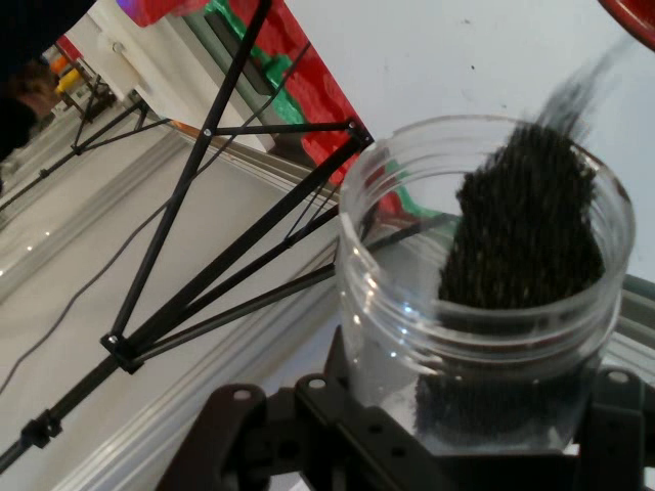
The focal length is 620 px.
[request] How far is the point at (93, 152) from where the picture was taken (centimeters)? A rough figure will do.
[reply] ~366 cm
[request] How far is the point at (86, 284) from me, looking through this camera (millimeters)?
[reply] ~2079 mm
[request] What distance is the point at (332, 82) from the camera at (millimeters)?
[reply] ~856 mm
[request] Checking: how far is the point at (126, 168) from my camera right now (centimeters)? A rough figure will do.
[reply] ~285 cm
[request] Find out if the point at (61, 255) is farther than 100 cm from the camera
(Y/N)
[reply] Y
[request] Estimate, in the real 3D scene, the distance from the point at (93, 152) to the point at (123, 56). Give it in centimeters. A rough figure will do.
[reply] ~182 cm
